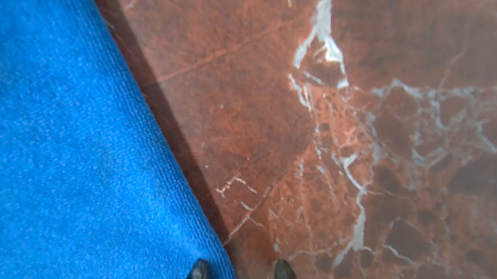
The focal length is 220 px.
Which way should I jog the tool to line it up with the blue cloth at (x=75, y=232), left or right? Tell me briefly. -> Relative to my fingers, the blue cloth at (x=75, y=232) is on my left.
